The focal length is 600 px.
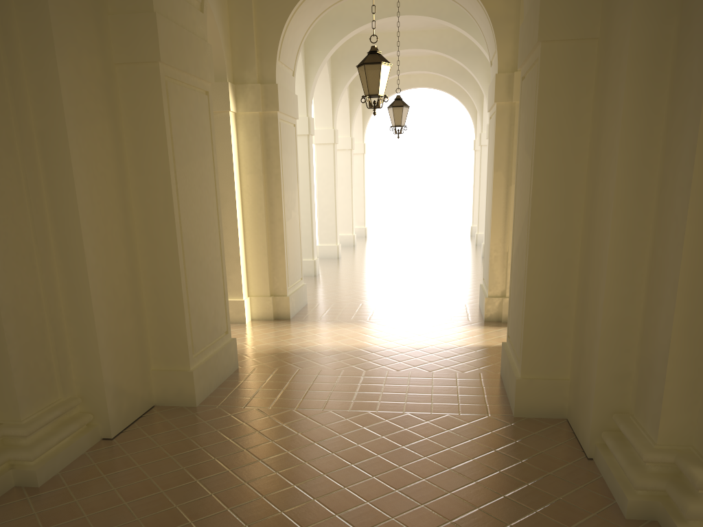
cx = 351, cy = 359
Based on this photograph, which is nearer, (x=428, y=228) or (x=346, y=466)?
(x=346, y=466)

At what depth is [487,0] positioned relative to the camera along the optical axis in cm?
923

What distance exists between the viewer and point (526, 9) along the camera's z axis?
6.29 metres

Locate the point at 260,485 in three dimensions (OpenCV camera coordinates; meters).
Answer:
(-0.76, 1.05, 5.01)

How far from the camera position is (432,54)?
20.9 m

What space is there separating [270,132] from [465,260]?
31.8 feet

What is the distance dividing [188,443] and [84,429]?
1.02m

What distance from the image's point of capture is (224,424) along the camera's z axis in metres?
6.30

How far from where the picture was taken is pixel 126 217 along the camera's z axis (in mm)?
6184

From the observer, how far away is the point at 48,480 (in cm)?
518

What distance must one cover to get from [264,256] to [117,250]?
486 centimetres

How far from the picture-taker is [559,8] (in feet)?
17.1

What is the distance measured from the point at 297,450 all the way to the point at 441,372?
2827 millimetres

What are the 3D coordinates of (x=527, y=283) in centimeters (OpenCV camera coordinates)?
(175, -75, 596)

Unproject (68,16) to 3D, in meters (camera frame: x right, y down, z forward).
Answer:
(-2.43, -2.95, 5.17)

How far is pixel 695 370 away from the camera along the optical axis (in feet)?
14.0

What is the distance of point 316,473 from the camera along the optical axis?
5.19 meters

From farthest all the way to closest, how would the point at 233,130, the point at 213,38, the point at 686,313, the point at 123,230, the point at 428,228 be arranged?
1. the point at 428,228
2. the point at 233,130
3. the point at 213,38
4. the point at 123,230
5. the point at 686,313

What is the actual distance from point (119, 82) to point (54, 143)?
46.4 inches

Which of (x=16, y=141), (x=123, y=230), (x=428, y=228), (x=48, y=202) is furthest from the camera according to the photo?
(x=428, y=228)

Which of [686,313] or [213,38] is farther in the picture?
[213,38]

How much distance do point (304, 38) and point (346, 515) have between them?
9560 mm

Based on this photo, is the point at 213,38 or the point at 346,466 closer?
the point at 346,466
